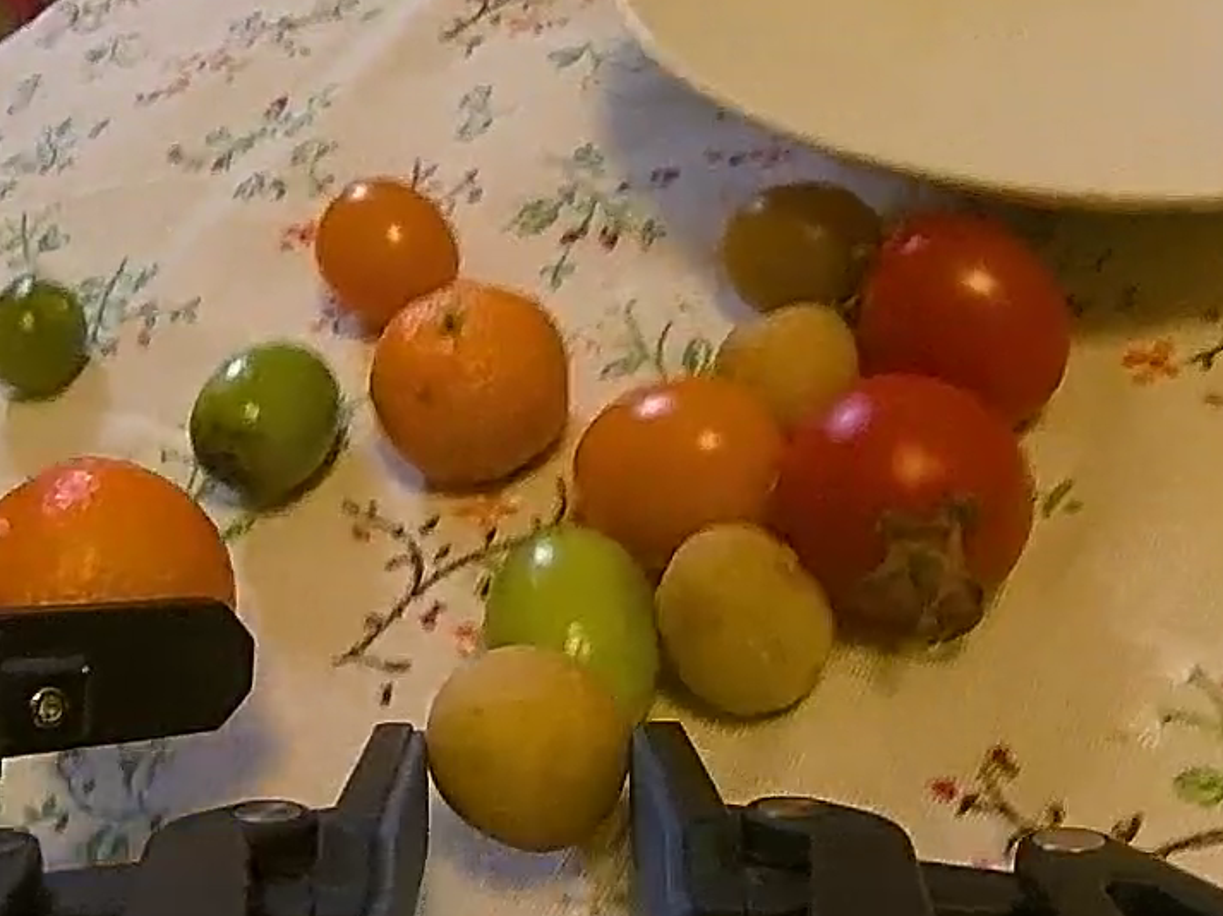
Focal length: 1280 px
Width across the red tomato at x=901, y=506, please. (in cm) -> Best guess: 3.6 centimeters.
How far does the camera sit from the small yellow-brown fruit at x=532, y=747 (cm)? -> Roughly 13.8 centimeters.
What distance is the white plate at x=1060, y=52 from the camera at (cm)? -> Close to 28.5 centimeters.
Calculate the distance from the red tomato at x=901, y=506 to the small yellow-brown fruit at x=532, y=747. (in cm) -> 6.8 centimeters or so.
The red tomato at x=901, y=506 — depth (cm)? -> Around 17.4 centimeters.
